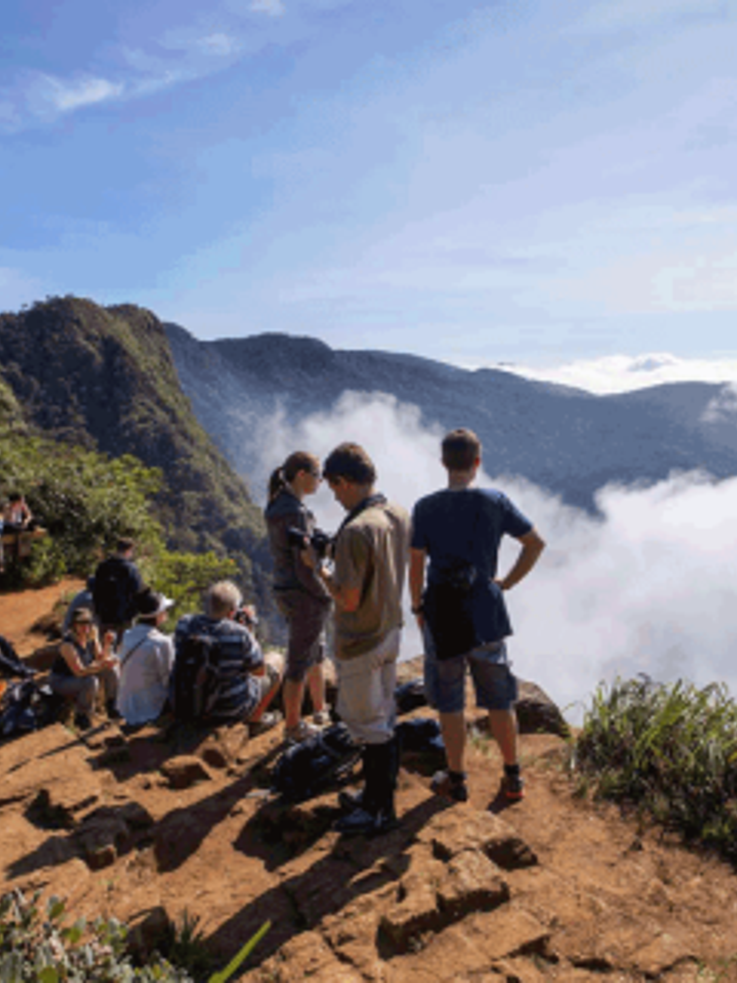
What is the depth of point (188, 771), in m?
4.457
